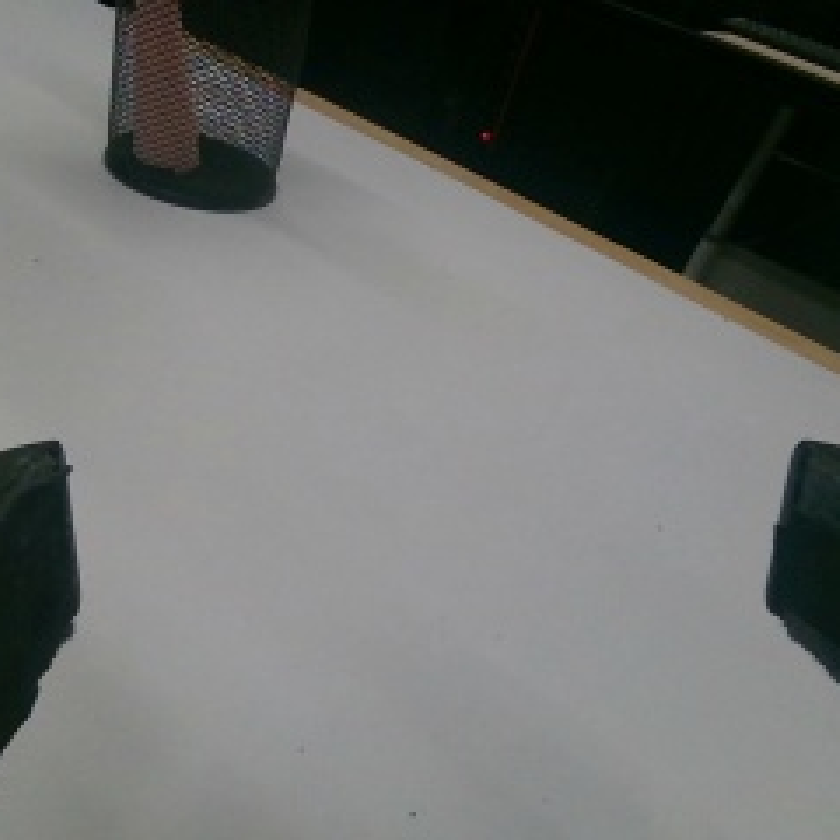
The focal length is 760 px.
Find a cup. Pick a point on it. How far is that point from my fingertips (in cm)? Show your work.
Where the fingertips would meet: pixel (419, 464), depth ≈ 11.2 cm
Cup: pixel (204, 106), depth ≈ 32.1 cm
Ahead = object depth - fingertip depth = 32.1 - 11.2 = 20.9 cm
Right of the fingertips ≈ -7.4 cm
Down from the fingertips ≈ -13.9 cm
Straight-line distance = √(ahead² + right² + down²) = √(20.9² + (-7.4)² + (-13.9)²) = 26.2 cm
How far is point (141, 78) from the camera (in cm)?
32.1
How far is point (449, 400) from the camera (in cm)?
27.2
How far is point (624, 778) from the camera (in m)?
0.17
